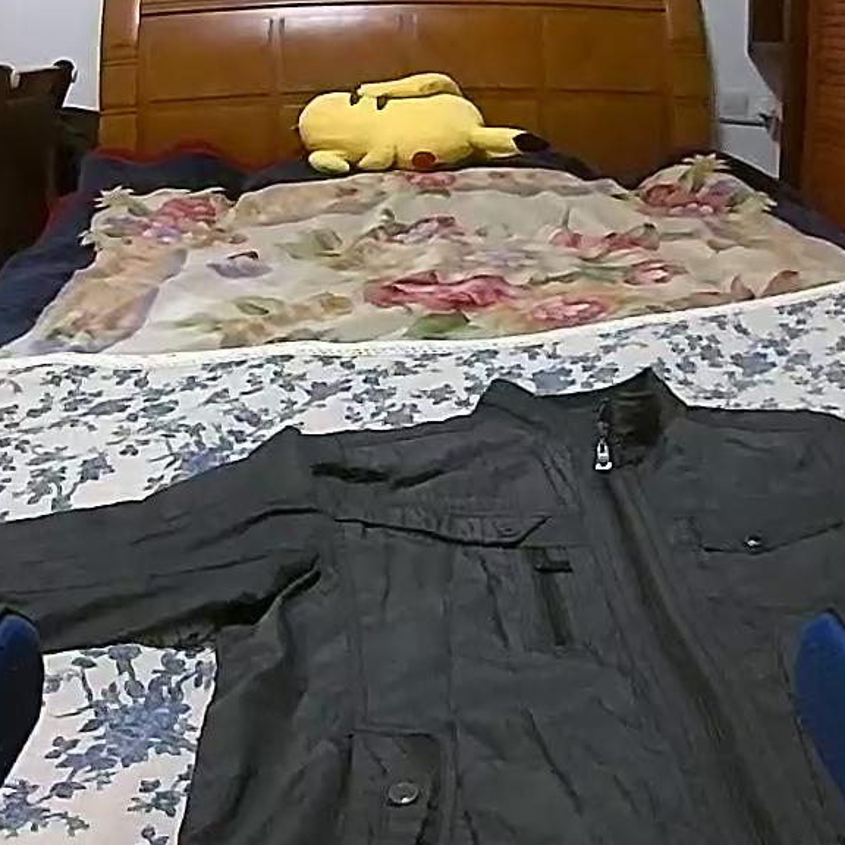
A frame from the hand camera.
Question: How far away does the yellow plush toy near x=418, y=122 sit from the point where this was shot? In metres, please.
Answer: 1.815m

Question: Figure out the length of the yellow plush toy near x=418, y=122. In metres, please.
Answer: 0.366m

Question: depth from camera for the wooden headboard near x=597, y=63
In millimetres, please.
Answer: 1988mm

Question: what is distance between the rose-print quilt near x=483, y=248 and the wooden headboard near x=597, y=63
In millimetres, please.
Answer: 806mm

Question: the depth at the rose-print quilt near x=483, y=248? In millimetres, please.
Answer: 1447mm

